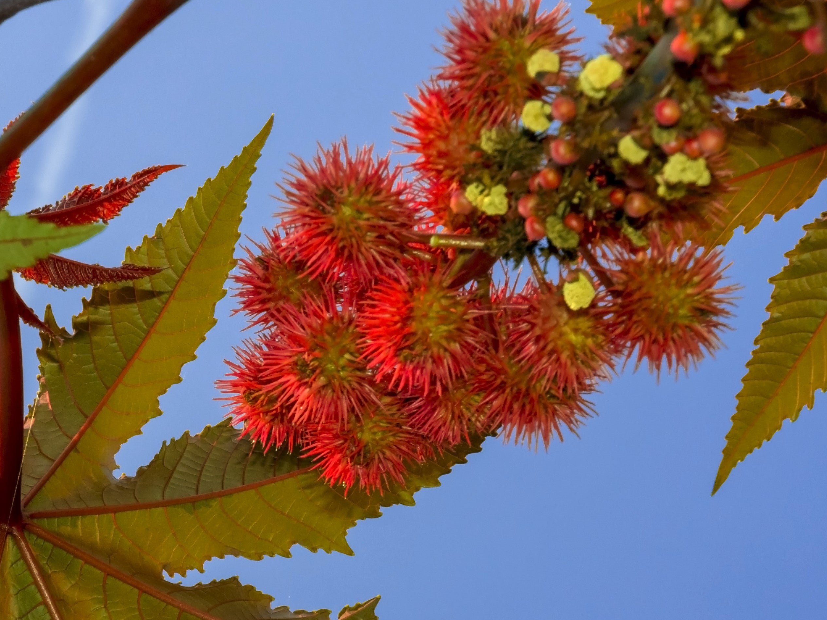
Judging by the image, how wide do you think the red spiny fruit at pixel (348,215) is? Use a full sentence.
The physical width of the red spiny fruit at pixel (348,215) comes out to 2.3 cm.
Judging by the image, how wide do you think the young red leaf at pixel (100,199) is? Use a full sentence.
The physical width of the young red leaf at pixel (100,199) comes out to 0.8 cm.
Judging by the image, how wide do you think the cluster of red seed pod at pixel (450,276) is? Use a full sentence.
The physical width of the cluster of red seed pod at pixel (450,276) comes out to 5.8 cm.
